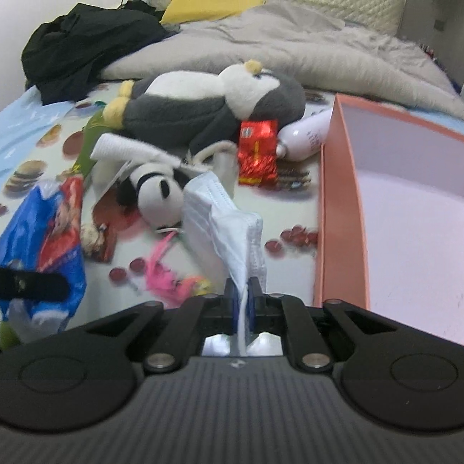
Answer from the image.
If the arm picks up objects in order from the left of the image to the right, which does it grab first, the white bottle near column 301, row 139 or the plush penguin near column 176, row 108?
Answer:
The plush penguin
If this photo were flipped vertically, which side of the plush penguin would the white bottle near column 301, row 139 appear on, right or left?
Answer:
Right
